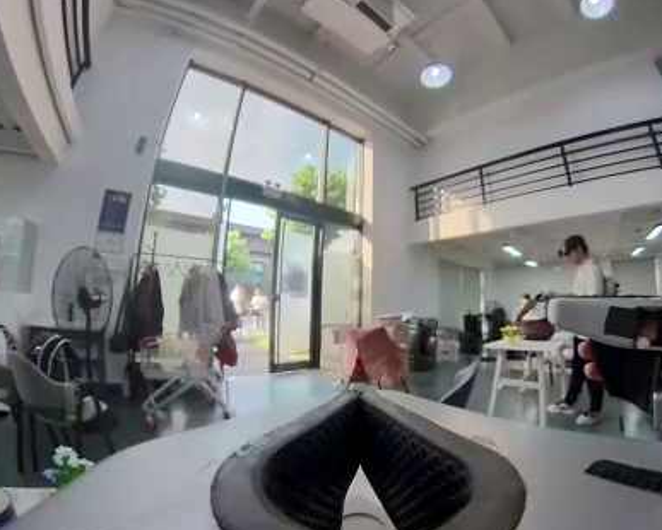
Ranking the surface at (531,281) and the surface at (534,188) by depth, the farther comes out as the surface at (531,281).
The camera sees the surface at (211,264) at a depth of 10 ft.
The surface at (254,89) lies at roughly 12 ft from the camera.
In the comparison between the surface at (147,435) and the surface at (168,301), the closer to the camera is the surface at (147,435).
